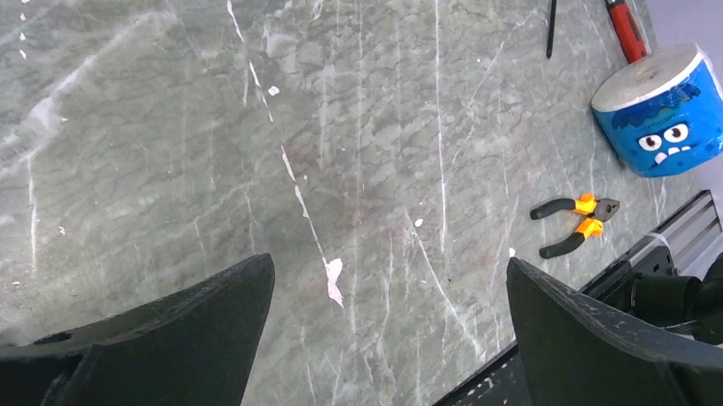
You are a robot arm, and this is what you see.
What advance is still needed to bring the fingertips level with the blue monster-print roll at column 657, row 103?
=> 270 millimetres ahead.
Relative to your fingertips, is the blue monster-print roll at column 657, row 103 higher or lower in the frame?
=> In the frame, the blue monster-print roll at column 657, row 103 appears higher than the fingertips.
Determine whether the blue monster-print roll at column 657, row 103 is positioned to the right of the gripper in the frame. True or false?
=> True
